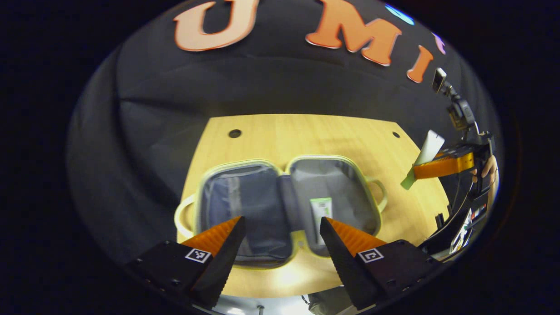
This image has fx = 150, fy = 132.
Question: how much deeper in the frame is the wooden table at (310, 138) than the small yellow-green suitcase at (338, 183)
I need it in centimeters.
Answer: 16.3

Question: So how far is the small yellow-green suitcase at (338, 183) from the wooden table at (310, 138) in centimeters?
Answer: 25.5

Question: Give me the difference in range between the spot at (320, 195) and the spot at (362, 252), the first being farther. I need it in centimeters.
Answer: 34.3

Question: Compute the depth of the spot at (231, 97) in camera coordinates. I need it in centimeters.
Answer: 53.4

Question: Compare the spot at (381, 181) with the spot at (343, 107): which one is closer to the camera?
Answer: spot at (381, 181)

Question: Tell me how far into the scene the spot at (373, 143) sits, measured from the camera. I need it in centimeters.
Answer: 60.3

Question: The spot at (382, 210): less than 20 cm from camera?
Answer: no

